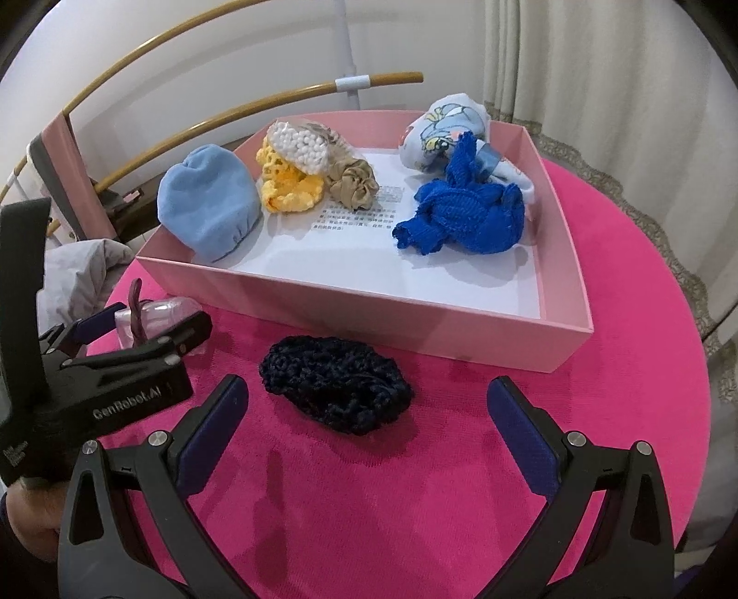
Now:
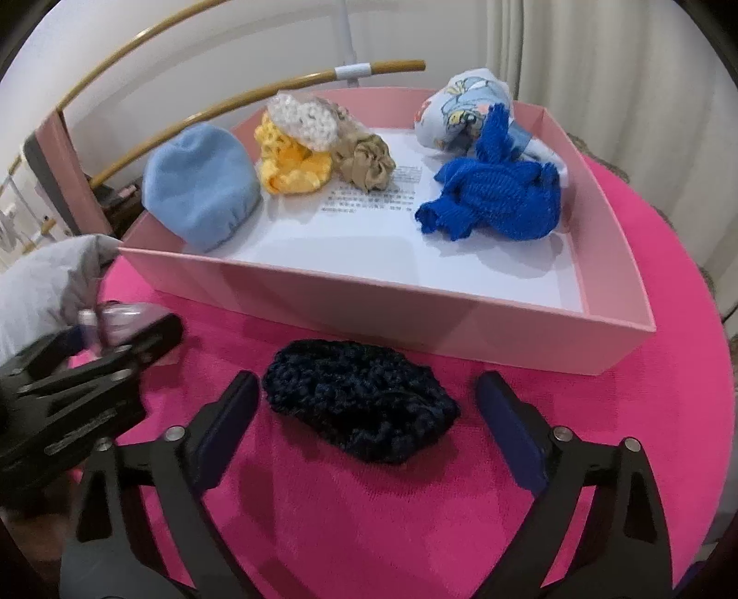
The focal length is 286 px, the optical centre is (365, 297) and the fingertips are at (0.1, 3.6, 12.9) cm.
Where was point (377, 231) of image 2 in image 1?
[360, 247]
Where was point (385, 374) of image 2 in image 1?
[355, 362]
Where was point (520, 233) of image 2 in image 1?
[480, 249]
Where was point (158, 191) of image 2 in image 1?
[170, 208]
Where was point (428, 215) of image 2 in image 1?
[403, 233]
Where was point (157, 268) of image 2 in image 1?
[170, 275]
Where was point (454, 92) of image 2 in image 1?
[432, 119]
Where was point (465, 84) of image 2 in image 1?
[442, 111]
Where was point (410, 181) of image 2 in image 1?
[393, 201]
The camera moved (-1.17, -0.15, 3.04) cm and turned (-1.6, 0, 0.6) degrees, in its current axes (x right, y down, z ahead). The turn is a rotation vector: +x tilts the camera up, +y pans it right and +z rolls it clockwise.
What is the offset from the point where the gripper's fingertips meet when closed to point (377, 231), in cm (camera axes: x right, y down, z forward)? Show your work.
In image 1: (360, 247)
Lens distortion: small
With the camera's turn undone = (360, 247) rotated by (1.6, 0, -0.6) degrees = (359, 239)
Parallax in x = 359 - 377 = -18 px
Pixels from centre = 359 - 365 = -6 px
Depth = (focal length × move right - pixels from centre × move ahead) / parallax = (286 × (-1.17) - (-6) × 3.04) / (-18) = (-334.62 - (-18.24)) / (-18) = -316.38 / (-18) = 17.6 cm
Right of the camera = (x - centre x) × depth / focal length = (377 - 365) × 17.6 / 286 = 0.7 cm
Down from the camera = (y - centre y) × depth / focal length = (231 - 297) × 17.6 / 286 = -4.1 cm
Offset = (right, down, depth) - fingertips = (0.7, -4.1, 17.6) - (0.1, 3.6, 12.9) = (0.6, -7.7, 4.7) cm
Would the fingertips close on that exact spot? no
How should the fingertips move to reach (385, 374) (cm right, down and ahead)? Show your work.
In image 1: (355, 362)
Lens distortion: small
With the camera's turn undone = (355, 362) rotated by (1.6, 0, -0.6) degrees = (356, 354)
Parallax in x = 356 - 385 = -29 px
Pixels from centre = 356 - 365 = -9 px
Depth = (focal length × move right - pixels from centre × move ahead) / parallax = (286 × (-1.17) - (-9) × 3.04) / (-29) = (-334.62 - (-27.36)) / (-29) = -307.26 / (-29) = 10.6 cm
Right of the camera = (x - centre x) × depth / focal length = (385 - 365) × 10.6 / 286 = 0.7 cm
Down from the camera = (y - centre y) × depth / focal length = (374 - 297) × 10.6 / 286 = 2.9 cm
Offset = (right, down, depth) - fingertips = (0.7, 2.9, 10.6) - (0.1, 3.6, 12.9) = (0.6, -0.7, -2.3) cm
Would the fingertips close on that exact spot? maybe
